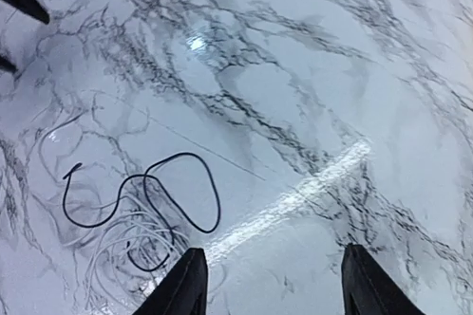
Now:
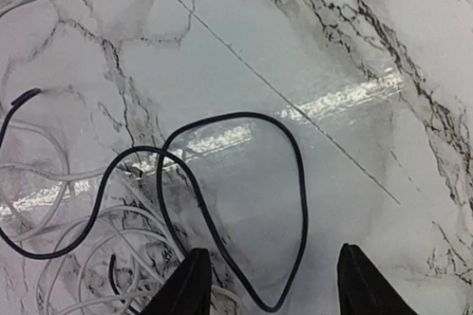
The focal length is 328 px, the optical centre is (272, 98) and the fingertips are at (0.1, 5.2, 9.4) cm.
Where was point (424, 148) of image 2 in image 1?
[270, 150]
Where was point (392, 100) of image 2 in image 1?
[247, 131]
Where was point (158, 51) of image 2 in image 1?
[136, 137]
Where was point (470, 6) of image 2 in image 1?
[285, 71]
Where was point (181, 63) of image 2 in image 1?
[147, 139]
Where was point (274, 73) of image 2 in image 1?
[190, 134]
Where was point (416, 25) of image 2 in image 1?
[254, 92]
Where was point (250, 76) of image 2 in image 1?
[179, 138]
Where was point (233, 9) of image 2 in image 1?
[166, 110]
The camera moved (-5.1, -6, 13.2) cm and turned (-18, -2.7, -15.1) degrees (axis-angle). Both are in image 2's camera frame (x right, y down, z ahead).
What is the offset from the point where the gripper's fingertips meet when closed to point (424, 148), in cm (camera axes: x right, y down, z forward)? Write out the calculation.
Match in image 1: (270, 150)
Lens distortion: too large to triangulate
Depth ≈ 12.2 cm
Right of the camera ≈ 6.1 cm
Down from the camera ≈ 2.0 cm
Offset = (right, down, depth) - fingertips = (6.1, 2.0, 12.2) - (0.1, 5.2, 9.4) = (6.0, -3.2, 2.8) cm
Between the fingers? no
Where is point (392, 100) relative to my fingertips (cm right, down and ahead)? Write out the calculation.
Match in image 1: (247, 131)
Lens distortion: small
With the camera's turn undone = (247, 131) rotated by (18, 2.7, 15.1) degrees = (268, 22)
Disparity in x = 268 - 392 = -124 px
Pixels from centre = 268 - 272 = -4 px
Depth = (focal length * move right - pixels from centre * move ahead) / disparity = (328 * (-5.1) - (-4) * 13.2) / (-124) = (-1672.8 - (-52.8)) / (-124) = -1620 / (-124) = 13.1 cm
Right of the camera ≈ 5.0 cm
Down from the camera ≈ 0.1 cm
Offset = (right, down, depth) - fingertips = (5.0, 0.1, 13.1) - (0.1, 5.2, 9.4) = (4.9, -5.1, 3.7) cm
Between the fingers? no
